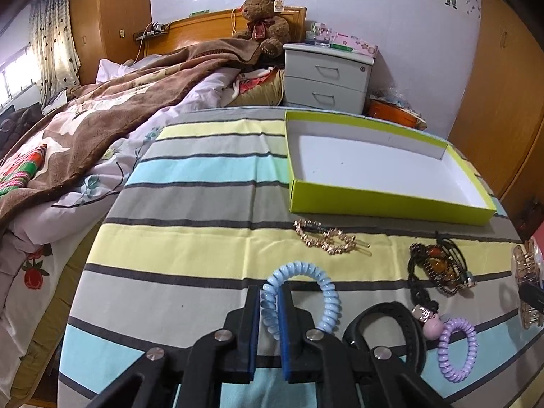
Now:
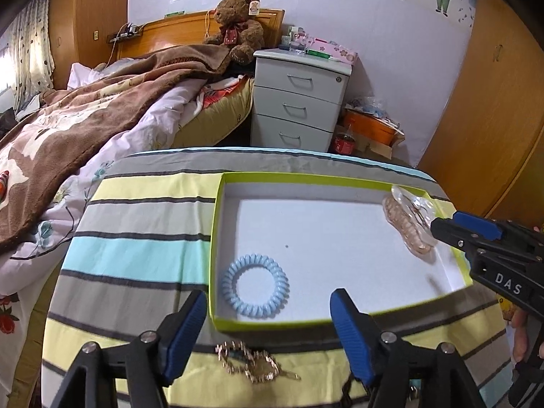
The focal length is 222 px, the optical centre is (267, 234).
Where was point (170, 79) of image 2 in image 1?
[209, 66]
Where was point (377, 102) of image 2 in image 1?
[399, 92]
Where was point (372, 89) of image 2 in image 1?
[393, 80]
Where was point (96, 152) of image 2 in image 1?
[145, 120]
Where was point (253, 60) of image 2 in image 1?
[282, 53]
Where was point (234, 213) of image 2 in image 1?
[296, 143]
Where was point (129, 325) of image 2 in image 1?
[204, 213]
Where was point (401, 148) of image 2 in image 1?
hidden
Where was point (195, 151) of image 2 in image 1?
[251, 108]
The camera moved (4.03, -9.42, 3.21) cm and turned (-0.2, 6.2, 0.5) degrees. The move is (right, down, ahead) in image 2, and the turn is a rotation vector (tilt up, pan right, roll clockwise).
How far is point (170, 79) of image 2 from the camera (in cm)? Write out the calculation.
In image 1: (209, 66)
Lens distortion: too large to triangulate
Depth by eye ≈ 55.7 cm
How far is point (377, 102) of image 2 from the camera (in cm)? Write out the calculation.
In image 1: (399, 92)
Lens distortion: too large to triangulate
Depth by eye ≈ 98.1 cm
